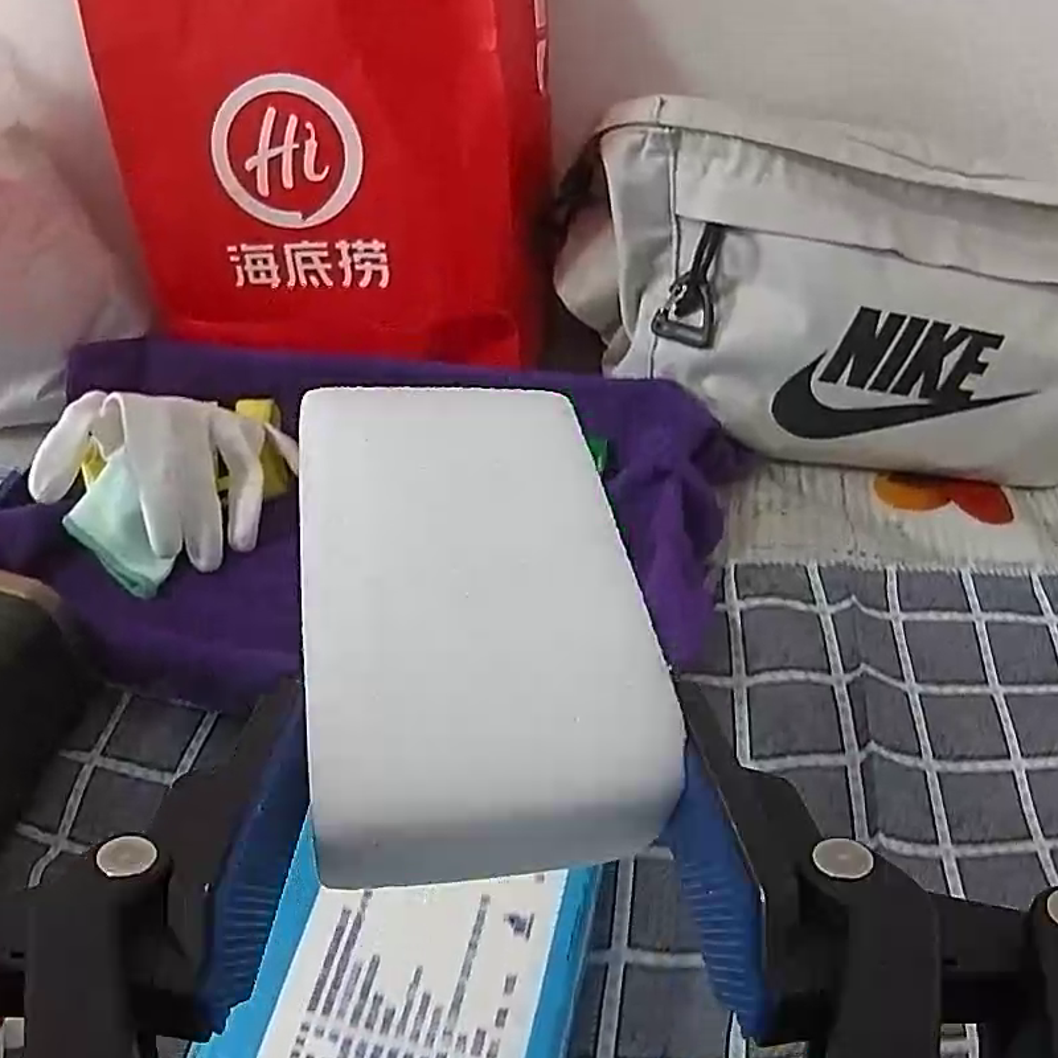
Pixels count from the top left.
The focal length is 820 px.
**If a camera held a short fixed distance away must tile images to capture a whole object, which of the white foam block at pixel [493, 717] or the white Nike bag at pixel [868, 299] would need fewer tiles?**
The white foam block.

**If a claw at its widest opening fit the white Nike bag at pixel [868, 299] with no room to spare, could it pick up the white foam block at pixel [493, 717]?**
Yes.

**If the camera pans right, will the white Nike bag at pixel [868, 299] drift toward the middle of the frame?**
Yes.

**If two balls were rolled at equal speed straight from the camera, one to the white foam block at pixel [493, 717] and one to the blue tissue pack, which object would be hit first, the white foam block at pixel [493, 717] or the blue tissue pack?**
The white foam block.

